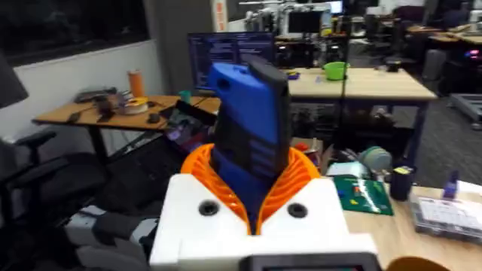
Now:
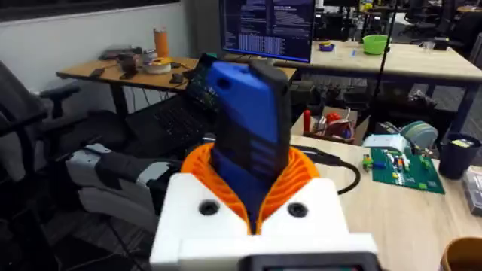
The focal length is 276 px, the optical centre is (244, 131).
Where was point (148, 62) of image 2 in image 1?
[124, 103]
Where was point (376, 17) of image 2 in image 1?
[335, 46]
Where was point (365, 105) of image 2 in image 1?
[334, 125]
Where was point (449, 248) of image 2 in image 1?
[390, 266]
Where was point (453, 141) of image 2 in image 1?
[396, 169]
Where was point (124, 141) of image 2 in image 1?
[104, 183]
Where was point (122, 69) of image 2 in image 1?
[98, 111]
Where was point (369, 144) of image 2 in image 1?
[332, 172]
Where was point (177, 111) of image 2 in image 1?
[157, 155]
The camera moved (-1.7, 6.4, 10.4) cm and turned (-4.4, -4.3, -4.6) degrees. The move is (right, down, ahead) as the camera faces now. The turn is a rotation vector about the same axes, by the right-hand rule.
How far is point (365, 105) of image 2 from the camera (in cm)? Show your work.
Same point in image 1: (334, 125)
Lens distortion: small
Without the rotation = (334, 125) rotated by (4.4, 4.3, 4.6) degrees = (359, 112)
Shift in y = 112 − 105 = 7 px, too small to triangulate
Depth ≈ 265.5 cm
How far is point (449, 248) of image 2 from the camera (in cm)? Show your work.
Same point in image 1: (390, 266)
Lens distortion: small
Without the rotation = (390, 266) rotated by (4.4, 4.3, 4.6) degrees = (401, 258)
Shift in x = 401 − 449 = -48 px
Pixels from centre = 401 − 244 = 157 px
Depth = (focal length × move right − pixels from centre × move ahead) ÷ shift = (276 × (-1.7) − 157 × 10.4) ÷ (-48) = (-469.2 − 1632.8) ÷ (-48) = -2102 ÷ (-48) = 43.8 cm
